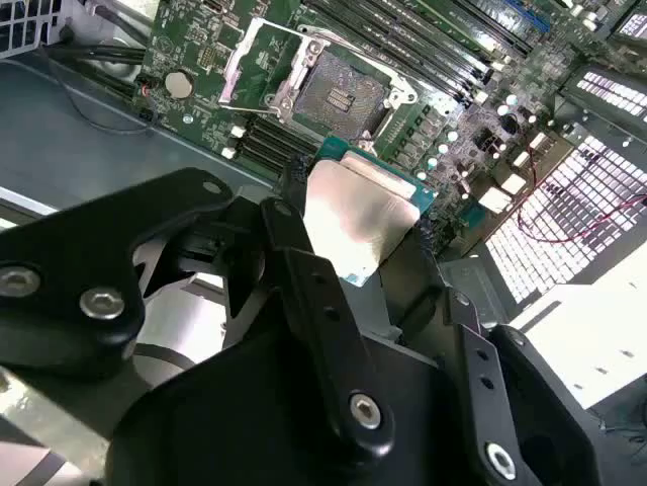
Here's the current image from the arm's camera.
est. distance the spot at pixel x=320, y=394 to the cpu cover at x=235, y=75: 23.8 centimetres
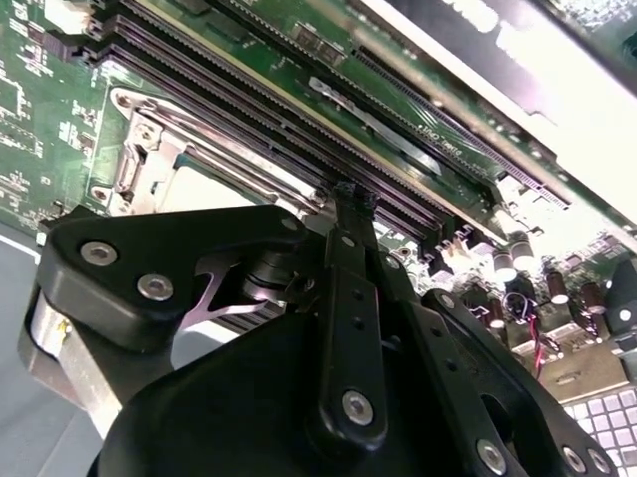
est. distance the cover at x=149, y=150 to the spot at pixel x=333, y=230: 8.3 centimetres
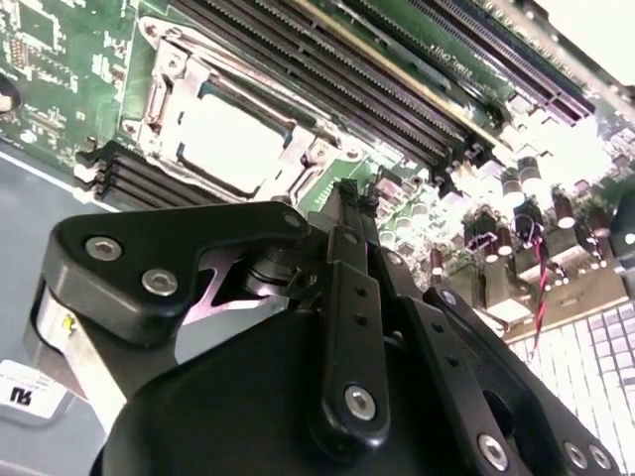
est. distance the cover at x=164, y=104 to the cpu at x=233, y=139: 3.3 centimetres
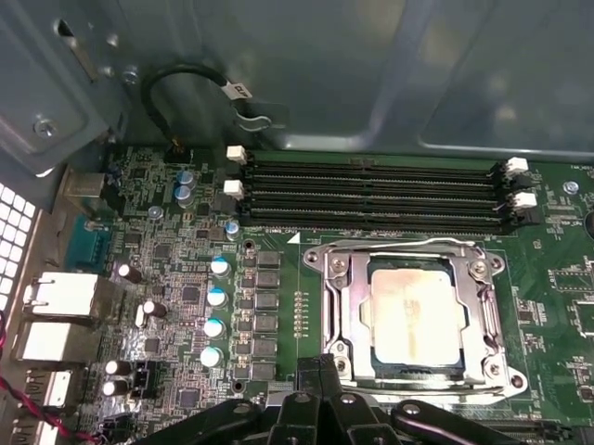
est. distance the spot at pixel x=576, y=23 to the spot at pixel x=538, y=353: 14.0 centimetres
